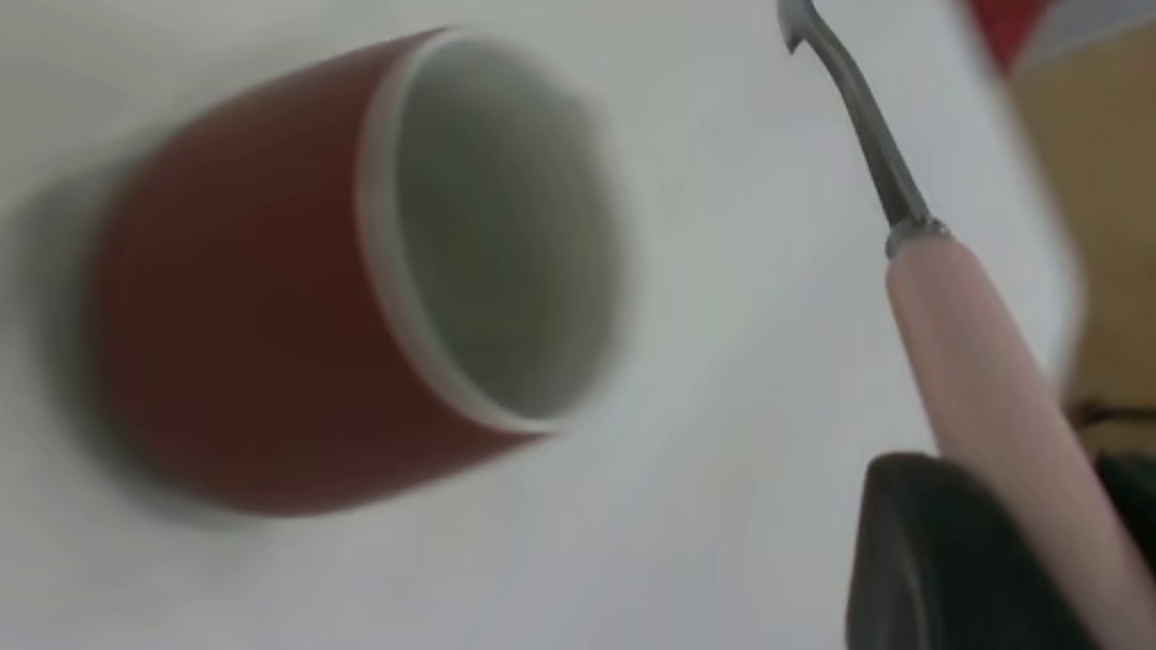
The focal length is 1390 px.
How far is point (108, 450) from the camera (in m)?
0.286
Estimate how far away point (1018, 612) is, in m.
0.097
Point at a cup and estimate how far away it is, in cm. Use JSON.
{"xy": [354, 286], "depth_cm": 23.3}
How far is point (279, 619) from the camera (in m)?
0.309
